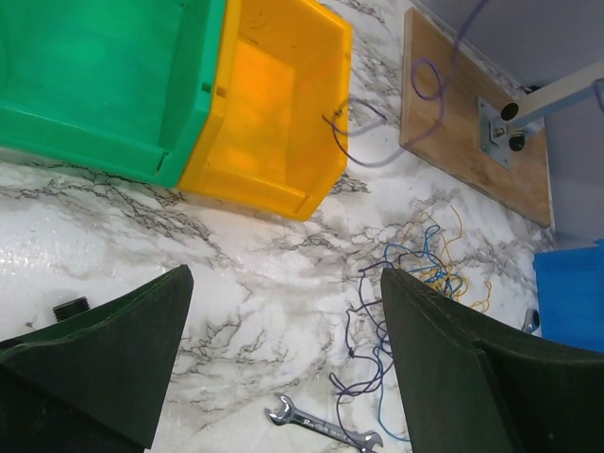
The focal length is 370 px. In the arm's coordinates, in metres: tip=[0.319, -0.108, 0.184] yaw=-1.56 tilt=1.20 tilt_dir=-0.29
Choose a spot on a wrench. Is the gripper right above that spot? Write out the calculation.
Wrench: pixel (286, 414)
Spot straight below the gripper: (161, 295)
Error right in the image ≈ 0.114 m
Error up in the image ≈ -0.101 m
Image right, in the arm's axes = (cos(yaw), sin(yaw)) = (cos(-1.56), sin(-1.56)) = (0.011, -1.000)
Image up, in the arm's axes = (-sin(yaw), cos(yaw)) = (1.000, 0.011)
Move = error right × image right + error up × image up = 0.114 × (0.011, -1.000) + (-0.101) × (1.000, 0.011) = (-0.100, -0.115) m
Goal = tip + move = (0.319, -0.108) + (-0.100, -0.115) = (0.219, -0.223) m
Length of the move = √((-0.100)² + (-0.115)²) = 0.152 m
Lined up (within 0.02 m)? 0.152 ≥ 0.02, so no
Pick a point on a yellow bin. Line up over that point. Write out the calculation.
Yellow bin: pixel (267, 155)
Spot straight below the gripper: (161, 295)
Error right in the image ≈ 0.085 m
Error up in the image ≈ 0.133 m
Image right, in the arm's axes = (cos(yaw), sin(yaw)) = (cos(-1.56), sin(-1.56)) = (0.011, -1.000)
Image up, in the arm's axes = (-sin(yaw), cos(yaw)) = (1.000, 0.011)
Move = error right × image right + error up × image up = 0.085 × (0.011, -1.000) + 0.133 × (1.000, 0.011) = (0.134, -0.084) m
Goal = tip + move = (0.319, -0.108) + (0.134, -0.084) = (0.453, -0.192) m
Length of the move = √(0.134² + (-0.084)²) = 0.158 m
Lined up before moving (within 0.02 m)? 0.158 ≥ 0.02, so no
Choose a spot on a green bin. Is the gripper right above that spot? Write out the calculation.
Green bin: pixel (108, 79)
Spot straight below the gripper: (161, 295)
Error right in the image ≈ -0.055 m
Error up in the image ≈ 0.158 m
Image right, in the arm's axes = (cos(yaw), sin(yaw)) = (cos(-1.56), sin(-1.56)) = (0.011, -1.000)
Image up, in the arm's axes = (-sin(yaw), cos(yaw)) = (1.000, 0.011)
Move = error right × image right + error up × image up = -0.055 × (0.011, -1.000) + 0.158 × (1.000, 0.011) = (0.157, 0.057) m
Goal = tip + move = (0.319, -0.108) + (0.157, 0.057) = (0.476, -0.051) m
Length of the move = √(0.157² + 0.057²) = 0.167 m
Lined up (within 0.02 m)? 0.167 ≥ 0.02, so no
